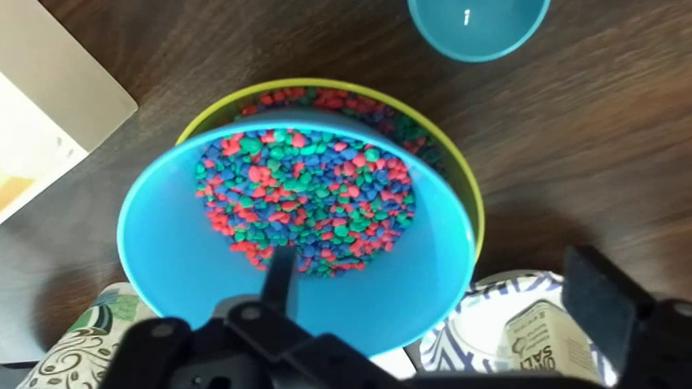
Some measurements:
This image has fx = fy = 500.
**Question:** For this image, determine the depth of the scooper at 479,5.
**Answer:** 0.241 metres

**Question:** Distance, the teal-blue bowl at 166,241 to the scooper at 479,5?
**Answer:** 0.203 metres

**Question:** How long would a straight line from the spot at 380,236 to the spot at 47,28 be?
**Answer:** 0.227 metres

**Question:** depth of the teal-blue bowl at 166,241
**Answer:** 0.273 metres

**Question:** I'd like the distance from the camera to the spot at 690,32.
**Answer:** 0.255 metres

